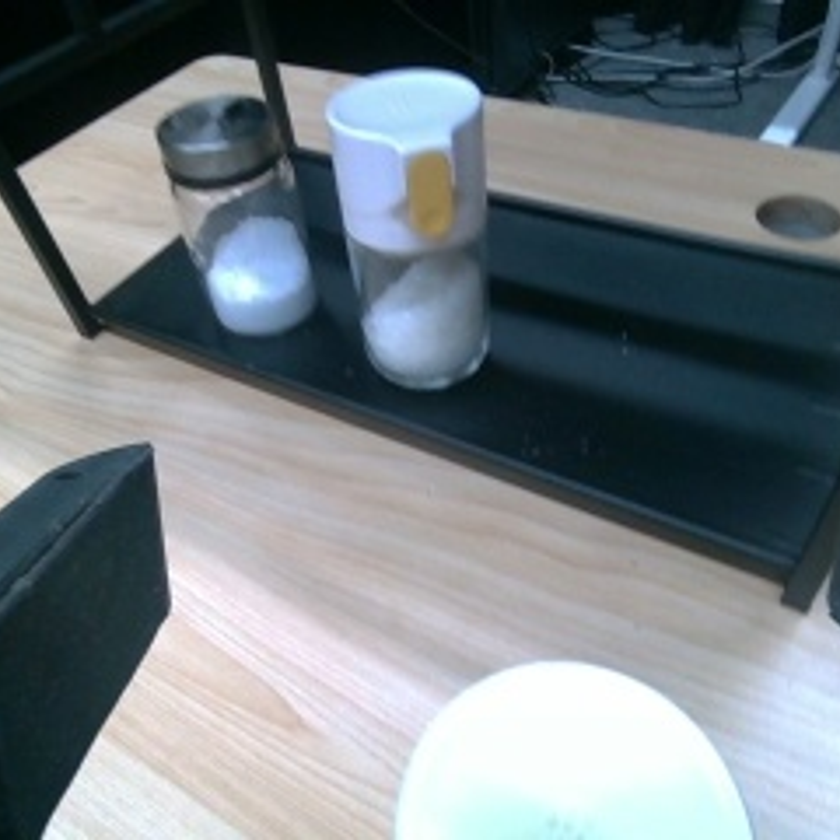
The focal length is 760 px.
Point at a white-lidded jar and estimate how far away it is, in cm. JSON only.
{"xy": [421, 232], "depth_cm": 28.2}
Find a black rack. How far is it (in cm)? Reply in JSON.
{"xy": [663, 435], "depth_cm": 33.1}
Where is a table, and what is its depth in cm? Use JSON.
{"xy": [292, 526], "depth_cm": 33.4}
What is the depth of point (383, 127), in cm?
27.1
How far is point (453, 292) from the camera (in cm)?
32.1
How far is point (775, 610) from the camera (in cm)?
28.6
